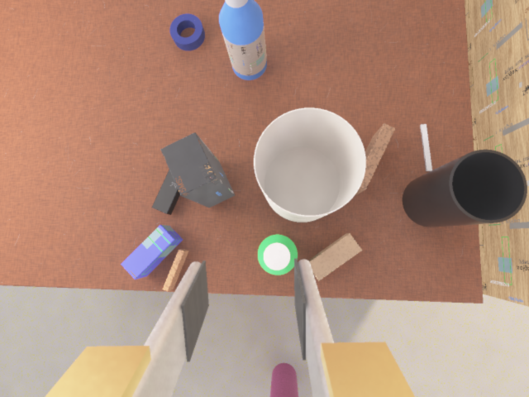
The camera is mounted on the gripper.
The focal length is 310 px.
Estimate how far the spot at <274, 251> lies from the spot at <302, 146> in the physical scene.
213 mm
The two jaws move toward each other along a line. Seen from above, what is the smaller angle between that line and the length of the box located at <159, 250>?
44°
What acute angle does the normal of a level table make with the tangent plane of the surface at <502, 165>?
0°
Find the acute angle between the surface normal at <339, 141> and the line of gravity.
89°
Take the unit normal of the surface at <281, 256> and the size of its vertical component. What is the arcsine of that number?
90°
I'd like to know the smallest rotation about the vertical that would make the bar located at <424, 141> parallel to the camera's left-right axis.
87°
